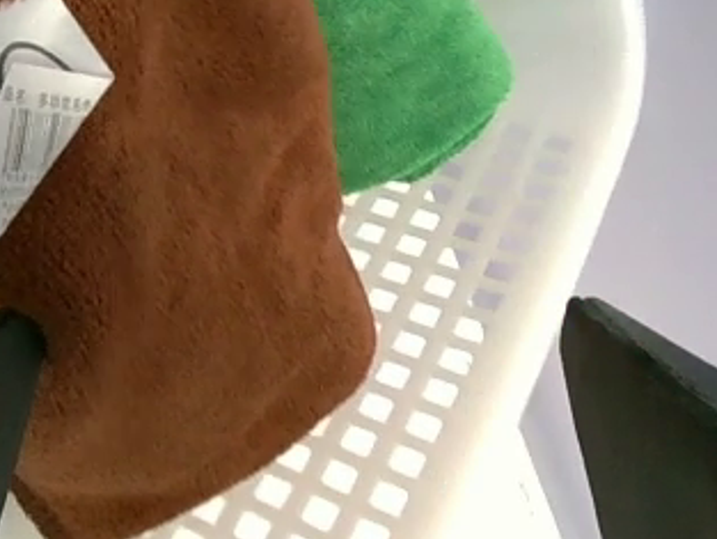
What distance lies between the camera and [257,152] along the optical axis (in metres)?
0.17

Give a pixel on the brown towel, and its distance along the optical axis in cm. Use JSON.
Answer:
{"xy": [129, 72], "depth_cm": 12.9}

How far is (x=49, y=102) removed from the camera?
119 mm

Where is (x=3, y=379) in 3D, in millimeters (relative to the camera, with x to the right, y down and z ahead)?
(-53, 16, 134)

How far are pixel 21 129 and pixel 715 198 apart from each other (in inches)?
10.65

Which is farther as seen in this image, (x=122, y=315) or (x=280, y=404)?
(x=280, y=404)

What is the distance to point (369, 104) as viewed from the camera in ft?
0.79

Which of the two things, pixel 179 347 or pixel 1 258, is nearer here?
pixel 1 258

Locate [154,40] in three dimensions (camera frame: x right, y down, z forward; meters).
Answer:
(-0.031, -0.034, 0.131)

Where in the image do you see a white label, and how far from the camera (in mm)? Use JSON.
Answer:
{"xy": [14, 129], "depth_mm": 117}

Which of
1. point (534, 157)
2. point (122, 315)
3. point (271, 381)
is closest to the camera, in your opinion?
point (122, 315)

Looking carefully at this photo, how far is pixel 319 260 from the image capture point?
0.653 feet

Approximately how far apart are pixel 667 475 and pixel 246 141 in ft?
0.30

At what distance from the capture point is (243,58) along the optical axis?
15.0cm

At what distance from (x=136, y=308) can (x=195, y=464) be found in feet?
0.21

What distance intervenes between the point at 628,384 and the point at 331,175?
94 mm

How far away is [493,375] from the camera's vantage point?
24.0 cm

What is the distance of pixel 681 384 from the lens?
0.353 ft

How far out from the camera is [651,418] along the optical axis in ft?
0.37
